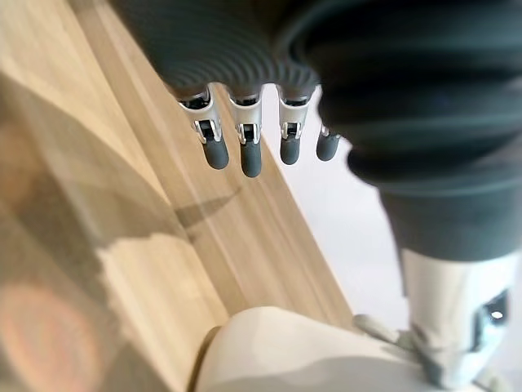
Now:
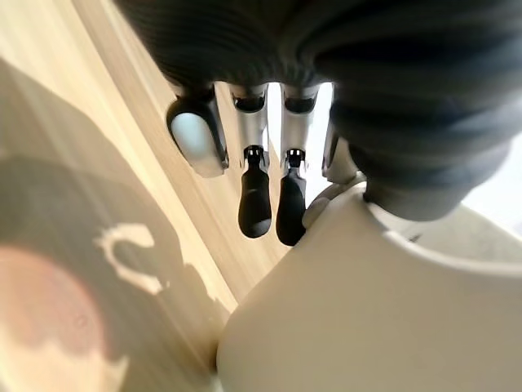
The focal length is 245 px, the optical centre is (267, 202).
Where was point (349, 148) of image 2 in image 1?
on the gripper
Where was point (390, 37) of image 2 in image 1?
on the gripper
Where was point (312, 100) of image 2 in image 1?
on the gripper
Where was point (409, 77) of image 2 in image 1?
on the gripper
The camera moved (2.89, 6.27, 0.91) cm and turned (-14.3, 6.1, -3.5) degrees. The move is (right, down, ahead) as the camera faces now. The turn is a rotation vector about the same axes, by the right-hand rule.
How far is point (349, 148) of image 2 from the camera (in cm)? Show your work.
In image 1: it moves with the camera, so can't triangulate
Depth ≈ 7.0 cm
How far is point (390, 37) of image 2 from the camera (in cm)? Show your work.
In image 1: it moves with the camera, so can't triangulate
Depth ≈ 4.5 cm
